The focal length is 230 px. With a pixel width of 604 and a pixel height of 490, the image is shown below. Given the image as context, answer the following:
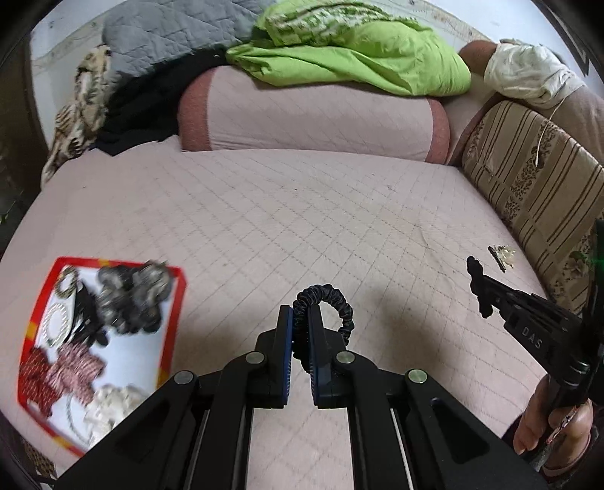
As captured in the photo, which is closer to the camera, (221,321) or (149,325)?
(149,325)

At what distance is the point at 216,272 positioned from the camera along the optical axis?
291 millimetres

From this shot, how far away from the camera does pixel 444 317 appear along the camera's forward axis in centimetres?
27.5

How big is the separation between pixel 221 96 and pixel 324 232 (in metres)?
0.43

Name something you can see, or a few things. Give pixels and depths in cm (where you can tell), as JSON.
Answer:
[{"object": "thin black satin scrunchie", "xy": [335, 302], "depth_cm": 13.6}, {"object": "red-rimmed tray", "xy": [171, 339], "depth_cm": 21.3}, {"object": "green blanket", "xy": [359, 57], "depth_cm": 41.7}, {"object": "bed cover", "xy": [302, 225], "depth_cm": 36.1}, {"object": "pink bolster", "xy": [309, 113], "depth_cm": 50.0}, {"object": "striped cushion", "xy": [536, 189]}]

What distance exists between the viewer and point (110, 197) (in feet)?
1.19

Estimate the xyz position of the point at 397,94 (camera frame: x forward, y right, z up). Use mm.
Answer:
(499, 269, 443)

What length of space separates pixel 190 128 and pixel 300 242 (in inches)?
17.44

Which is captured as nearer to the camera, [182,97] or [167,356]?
[167,356]

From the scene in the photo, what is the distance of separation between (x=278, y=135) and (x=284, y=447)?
0.61 meters

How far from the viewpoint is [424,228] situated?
0.39 m

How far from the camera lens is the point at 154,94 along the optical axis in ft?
1.43

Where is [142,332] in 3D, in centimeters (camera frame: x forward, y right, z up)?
(21.4, -18.5, -9.3)

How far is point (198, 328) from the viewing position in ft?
0.78

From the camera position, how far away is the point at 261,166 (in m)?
0.47

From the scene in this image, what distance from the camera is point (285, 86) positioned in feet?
1.52

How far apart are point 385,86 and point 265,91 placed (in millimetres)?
310

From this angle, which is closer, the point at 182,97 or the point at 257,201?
the point at 257,201
